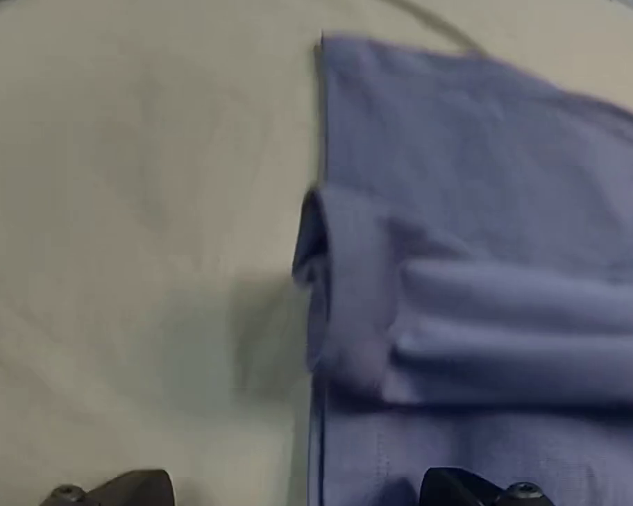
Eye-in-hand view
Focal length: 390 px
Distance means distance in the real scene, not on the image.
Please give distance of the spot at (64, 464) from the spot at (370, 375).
Straight line: 101mm.
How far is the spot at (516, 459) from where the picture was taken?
Estimated at 126mm.
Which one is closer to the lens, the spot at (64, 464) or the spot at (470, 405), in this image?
The spot at (64, 464) is closer to the camera.
